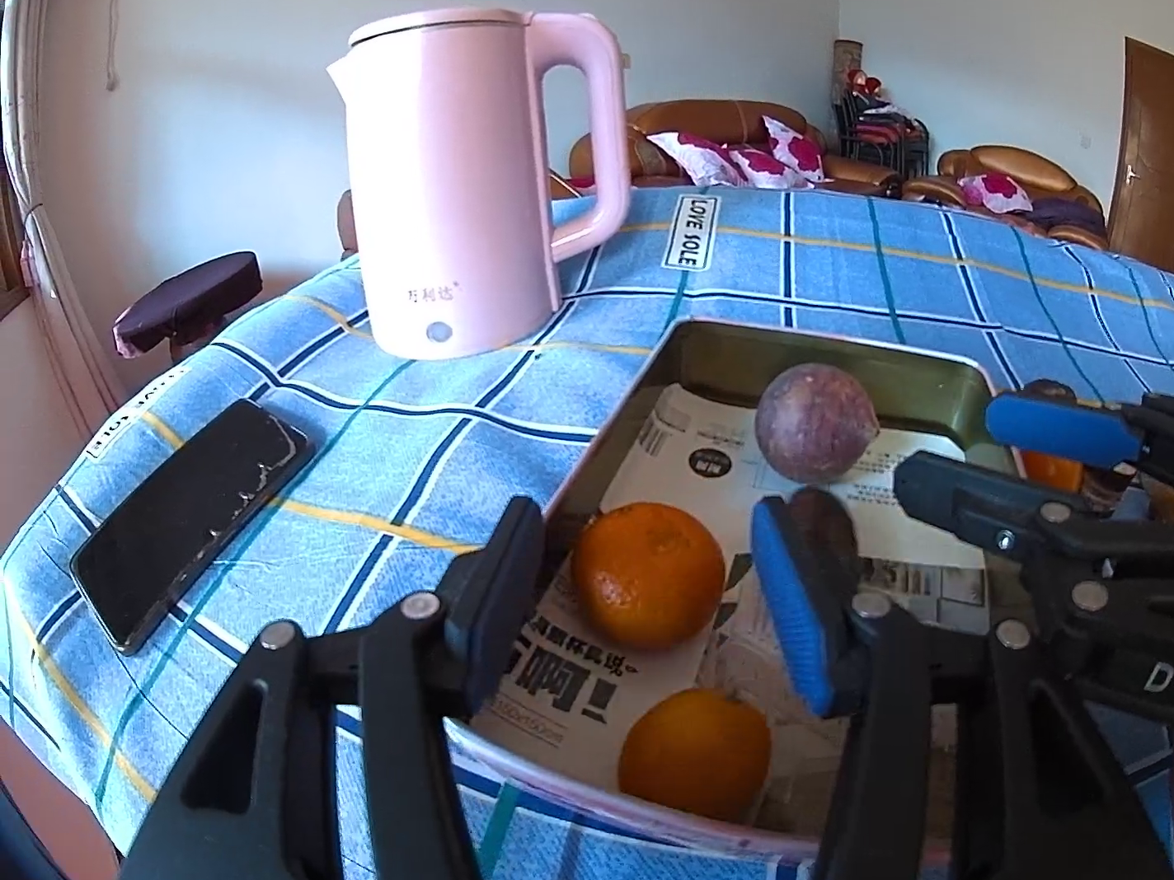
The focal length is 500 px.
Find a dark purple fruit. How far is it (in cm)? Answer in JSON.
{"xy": [817, 422], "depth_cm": 17.9}
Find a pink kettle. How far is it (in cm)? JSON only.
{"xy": [460, 250], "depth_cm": 27.8}
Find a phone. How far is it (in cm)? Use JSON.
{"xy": [222, 459], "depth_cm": 19.1}
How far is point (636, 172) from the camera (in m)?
2.234
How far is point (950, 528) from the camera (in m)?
0.106
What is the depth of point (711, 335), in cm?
23.8
